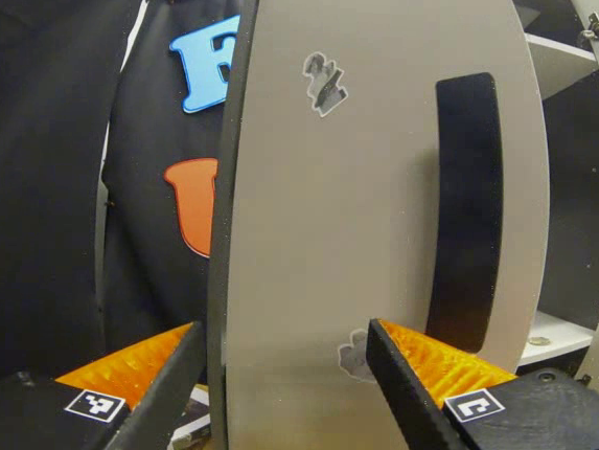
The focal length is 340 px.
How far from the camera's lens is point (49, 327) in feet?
2.181

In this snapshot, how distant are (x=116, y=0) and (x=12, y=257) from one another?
914 mm

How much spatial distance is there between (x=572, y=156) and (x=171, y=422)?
23.05 inches

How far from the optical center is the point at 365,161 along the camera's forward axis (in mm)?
237

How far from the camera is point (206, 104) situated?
35.43 inches

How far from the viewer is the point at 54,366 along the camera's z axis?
25.98 inches

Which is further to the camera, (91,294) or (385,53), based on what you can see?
(91,294)

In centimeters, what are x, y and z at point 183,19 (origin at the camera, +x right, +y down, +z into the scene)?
(-40.6, -79.6, 90.2)

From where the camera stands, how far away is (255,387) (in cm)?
29.7

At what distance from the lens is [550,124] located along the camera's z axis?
436mm

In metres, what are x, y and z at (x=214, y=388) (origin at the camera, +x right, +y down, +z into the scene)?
(-0.088, 0.207, 0.319)

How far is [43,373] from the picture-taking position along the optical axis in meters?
0.612

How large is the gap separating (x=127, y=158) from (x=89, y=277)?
1.372ft

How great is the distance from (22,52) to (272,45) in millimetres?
691

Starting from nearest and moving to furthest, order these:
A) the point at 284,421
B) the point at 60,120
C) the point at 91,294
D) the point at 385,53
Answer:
the point at 385,53 < the point at 284,421 < the point at 60,120 < the point at 91,294

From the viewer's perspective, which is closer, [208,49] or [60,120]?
[60,120]

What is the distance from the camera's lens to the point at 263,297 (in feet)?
0.950

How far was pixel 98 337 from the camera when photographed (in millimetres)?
854

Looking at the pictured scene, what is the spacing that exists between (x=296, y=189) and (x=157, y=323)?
844mm

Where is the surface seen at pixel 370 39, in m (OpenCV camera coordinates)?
(0.060, -0.167, 0.227)

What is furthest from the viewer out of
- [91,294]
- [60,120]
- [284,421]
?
[91,294]

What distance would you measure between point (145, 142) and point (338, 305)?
2.818 ft

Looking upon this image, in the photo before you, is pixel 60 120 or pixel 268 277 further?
pixel 60 120
